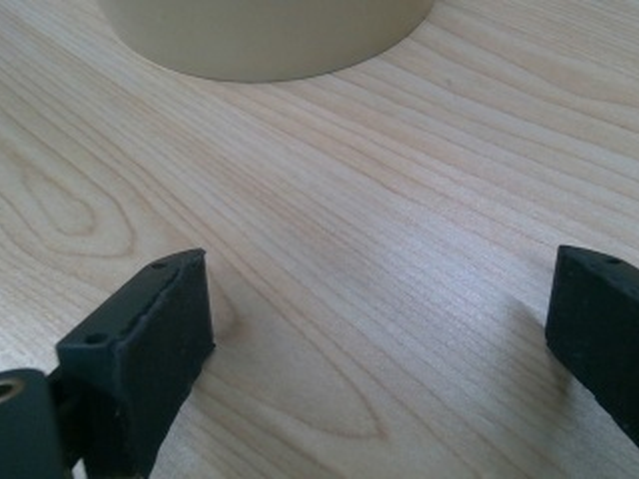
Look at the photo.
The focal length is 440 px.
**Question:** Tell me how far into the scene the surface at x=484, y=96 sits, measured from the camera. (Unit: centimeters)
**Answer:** 14.0

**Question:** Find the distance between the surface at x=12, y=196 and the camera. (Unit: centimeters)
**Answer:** 12.7

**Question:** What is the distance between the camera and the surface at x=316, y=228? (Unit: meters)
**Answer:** 0.118

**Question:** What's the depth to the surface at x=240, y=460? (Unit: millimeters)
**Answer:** 91

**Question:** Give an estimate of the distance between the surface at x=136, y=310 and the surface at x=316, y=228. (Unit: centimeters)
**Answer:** 6.1

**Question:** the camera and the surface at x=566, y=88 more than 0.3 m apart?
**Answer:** No.

